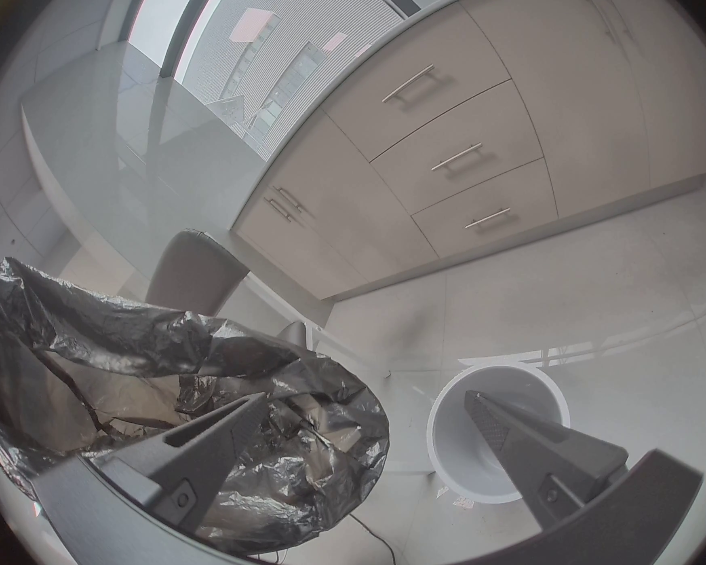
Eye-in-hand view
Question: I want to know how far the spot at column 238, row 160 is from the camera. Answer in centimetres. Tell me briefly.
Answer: Roughly 111.4 cm.

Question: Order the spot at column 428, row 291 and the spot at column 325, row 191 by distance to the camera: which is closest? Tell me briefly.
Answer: Looks like the spot at column 325, row 191.

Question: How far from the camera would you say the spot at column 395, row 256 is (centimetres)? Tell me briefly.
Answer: Roughly 84.6 cm.

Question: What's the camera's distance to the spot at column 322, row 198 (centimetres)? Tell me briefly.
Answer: About 73.4 cm from the camera.

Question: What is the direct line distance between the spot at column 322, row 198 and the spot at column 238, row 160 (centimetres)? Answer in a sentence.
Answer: I get 85.1 cm.

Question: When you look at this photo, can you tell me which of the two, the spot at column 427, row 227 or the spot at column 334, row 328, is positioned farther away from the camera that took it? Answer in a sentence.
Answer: The spot at column 334, row 328 is deeper.

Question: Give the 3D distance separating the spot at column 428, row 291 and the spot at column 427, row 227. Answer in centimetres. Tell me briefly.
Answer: Close to 29.9 cm.

